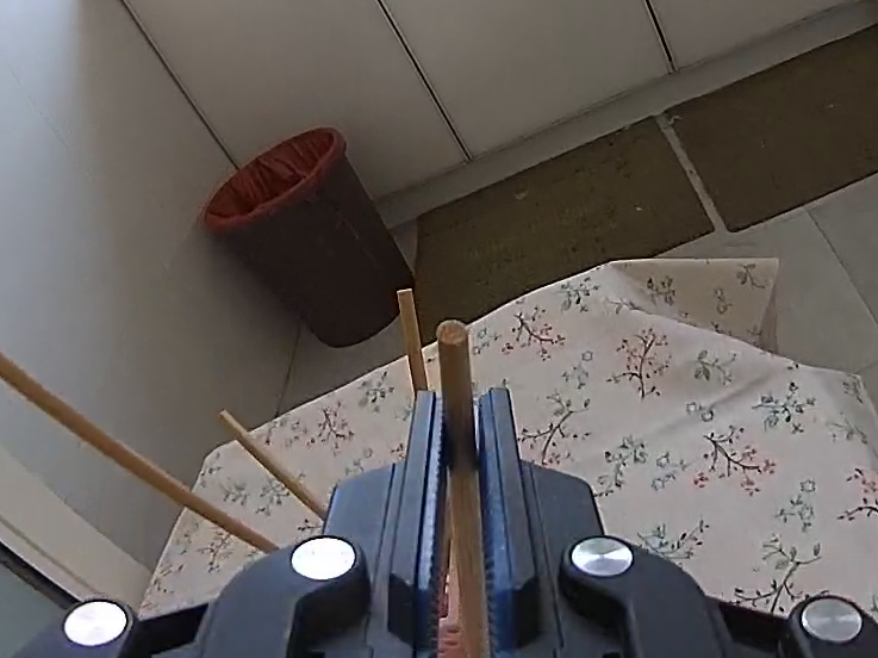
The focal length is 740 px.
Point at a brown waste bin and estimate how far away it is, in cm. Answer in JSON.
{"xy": [299, 219], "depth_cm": 108.0}
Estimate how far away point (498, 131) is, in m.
1.321
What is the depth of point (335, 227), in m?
1.121
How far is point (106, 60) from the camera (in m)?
1.071
